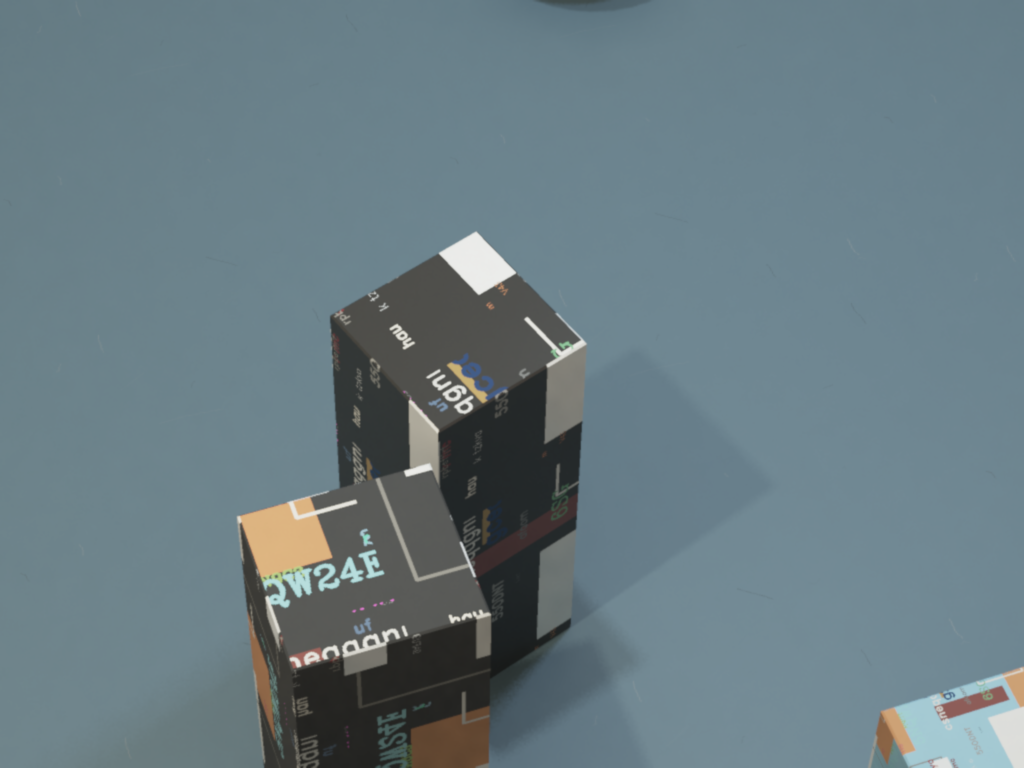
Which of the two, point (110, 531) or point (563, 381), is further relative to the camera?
point (110, 531)

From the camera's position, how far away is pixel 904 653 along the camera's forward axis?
1.24m

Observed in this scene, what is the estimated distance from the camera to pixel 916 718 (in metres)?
1.11

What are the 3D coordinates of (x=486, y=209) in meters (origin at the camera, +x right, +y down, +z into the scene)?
(-0.012, -0.083, 1.384)

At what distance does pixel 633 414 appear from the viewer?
1.31 m

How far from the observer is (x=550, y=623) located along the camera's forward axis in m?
1.23

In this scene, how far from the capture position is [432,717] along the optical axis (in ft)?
3.46

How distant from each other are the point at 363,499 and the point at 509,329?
0.308ft

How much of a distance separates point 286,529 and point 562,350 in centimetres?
12.8

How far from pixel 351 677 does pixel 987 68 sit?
0.58 metres

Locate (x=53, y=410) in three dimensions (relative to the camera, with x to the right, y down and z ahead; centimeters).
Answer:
(-20.6, 1.2, 131.0)

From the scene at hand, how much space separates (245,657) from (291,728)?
191 millimetres

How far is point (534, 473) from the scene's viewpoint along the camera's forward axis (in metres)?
1.13

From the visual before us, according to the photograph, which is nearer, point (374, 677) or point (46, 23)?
point (374, 677)

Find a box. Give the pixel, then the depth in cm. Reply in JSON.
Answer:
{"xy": [477, 421], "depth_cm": 107.3}

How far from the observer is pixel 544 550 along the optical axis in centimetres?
117.9

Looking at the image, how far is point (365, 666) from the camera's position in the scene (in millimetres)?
1012
